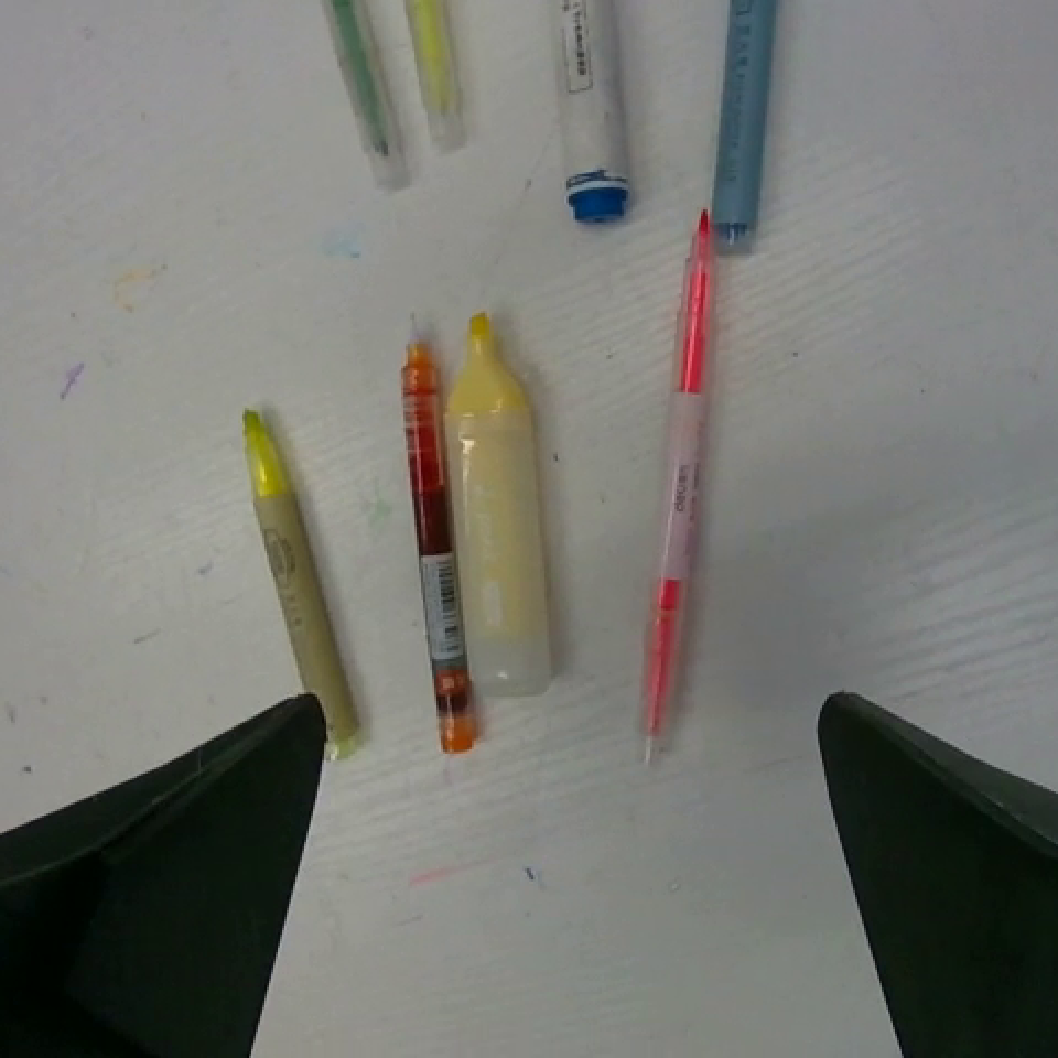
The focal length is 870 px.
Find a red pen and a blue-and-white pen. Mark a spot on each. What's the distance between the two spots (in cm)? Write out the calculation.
Red pen: at (435, 549), depth: about 24.4 cm
Blue-and-white pen: at (591, 111), depth: about 21.3 cm
Offset across the image: about 11.7 cm
Depth offset = 24.4 - 21.3 = 3.1 cm
Straight-line distance = sqrt(offset across the image^2 + depth offset^2) = sqrt(11.7^2 + 3.1^2) = 12.1 cm
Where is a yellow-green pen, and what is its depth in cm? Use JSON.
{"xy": [300, 587], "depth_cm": 25.3}
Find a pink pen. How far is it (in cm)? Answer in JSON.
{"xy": [677, 486], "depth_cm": 23.3}
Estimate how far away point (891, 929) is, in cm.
11.7
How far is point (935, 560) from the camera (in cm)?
22.2
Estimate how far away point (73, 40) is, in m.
0.251
